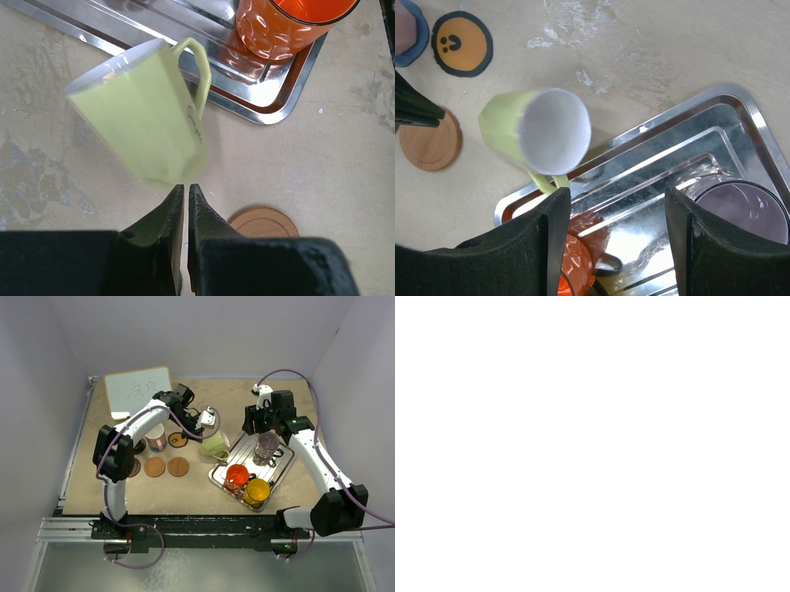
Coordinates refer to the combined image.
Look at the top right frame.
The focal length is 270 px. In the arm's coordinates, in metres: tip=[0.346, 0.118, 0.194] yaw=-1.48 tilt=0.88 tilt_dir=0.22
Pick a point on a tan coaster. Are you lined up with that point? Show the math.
Tan coaster: at (431, 146)
Where the gripper would land if lowered straight down: (640, 172)
Error right in the image ≈ -0.282 m
Error up in the image ≈ 0.034 m
Image right, in the arm's axes = (cos(yaw), sin(yaw)) = (cos(-1.48), sin(-1.48)) = (0.091, -0.996)
Image up, in the arm's axes = (-sin(yaw), cos(yaw)) = (0.996, 0.091)
Move = error right × image right + error up × image up = -0.282 × (0.091, -0.996) + 0.034 × (0.996, 0.091) = (0.008, 0.284) m
Target = tip + move = (0.346, 0.118) + (0.008, 0.284) = (0.354, 0.402) m
Distance to move = √(0.008² + 0.284²) = 0.284 m
Lined up (within 0.02 m)? 0.284 ≥ 0.02, so no
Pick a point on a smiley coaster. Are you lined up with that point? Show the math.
Smiley coaster: at (461, 42)
Where the gripper would land if lowered straight down: (640, 172)
Error right in the image ≈ -0.235 m
Error up in the image ≈ 0.170 m
Image right, in the arm's axes = (cos(yaw), sin(yaw)) = (cos(-1.48), sin(-1.48)) = (0.091, -0.996)
Image up, in the arm's axes = (-sin(yaw), cos(yaw)) = (0.996, 0.091)
Move = error right × image right + error up × image up = -0.235 × (0.091, -0.996) + 0.170 × (0.996, 0.091) = (0.148, 0.250) m
Target = tip + move = (0.346, 0.118) + (0.148, 0.250) = (0.494, 0.368) m
Distance to move = √(0.148² + 0.250²) = 0.291 m
Lined up (within 0.02 m)? 0.291 ≥ 0.02, so no
